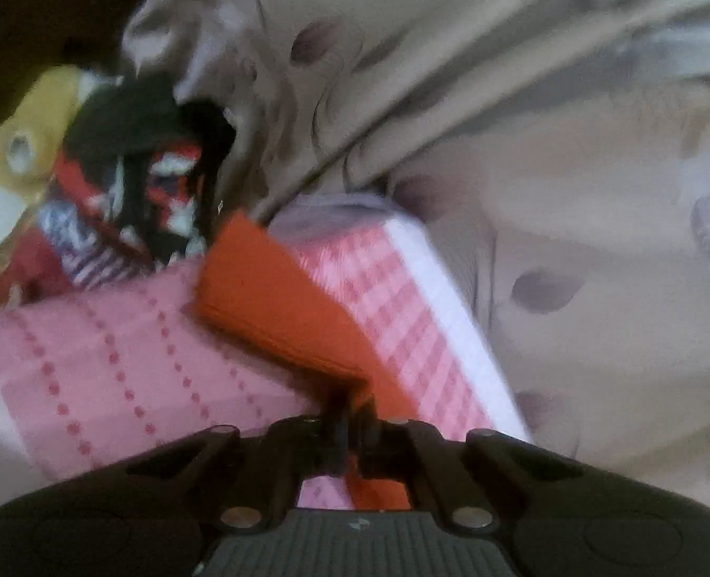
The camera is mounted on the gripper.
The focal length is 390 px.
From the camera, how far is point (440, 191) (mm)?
~378 mm
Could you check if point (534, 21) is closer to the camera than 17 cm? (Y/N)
N
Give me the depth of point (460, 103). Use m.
~0.313 m
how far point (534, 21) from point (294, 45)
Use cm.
~26.8 cm
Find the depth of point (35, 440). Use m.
~0.067 m
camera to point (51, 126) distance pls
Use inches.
~14.9 in
